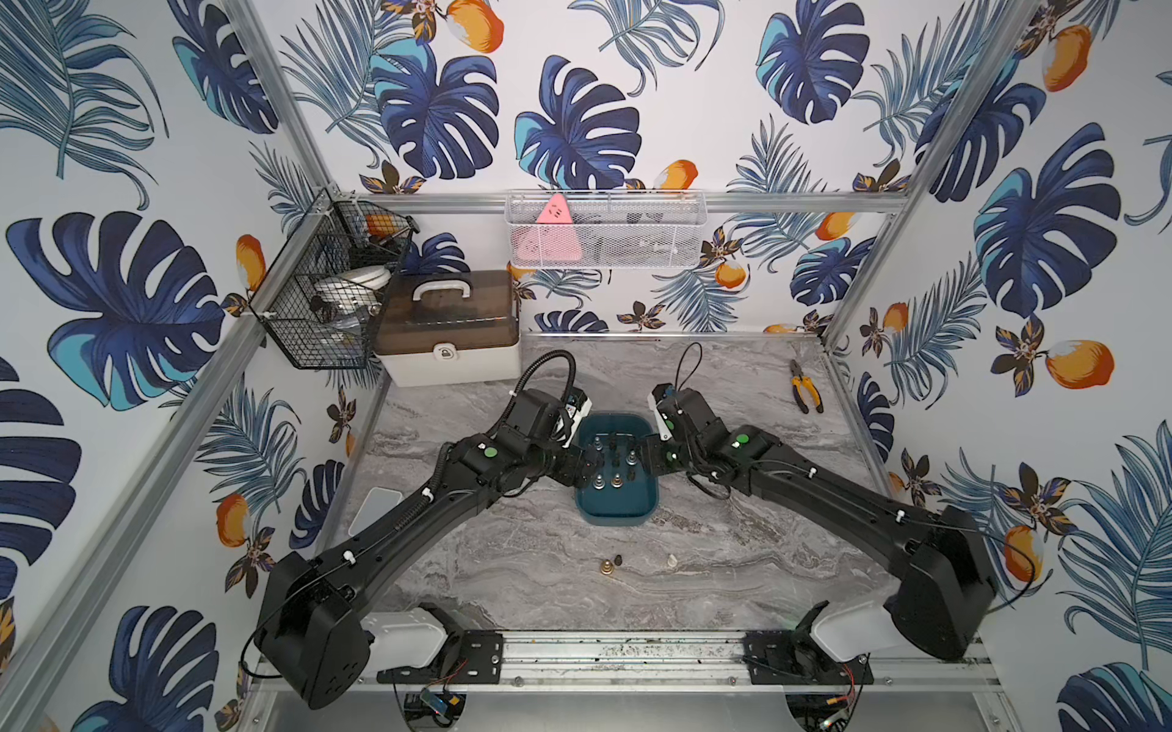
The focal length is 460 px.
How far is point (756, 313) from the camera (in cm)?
122.7
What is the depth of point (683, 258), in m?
0.928
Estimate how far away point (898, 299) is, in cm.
99.9
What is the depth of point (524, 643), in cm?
78.6
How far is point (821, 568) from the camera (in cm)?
85.9
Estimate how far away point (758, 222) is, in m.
1.011
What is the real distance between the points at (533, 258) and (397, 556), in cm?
63.9
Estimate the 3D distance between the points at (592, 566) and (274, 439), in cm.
61.5
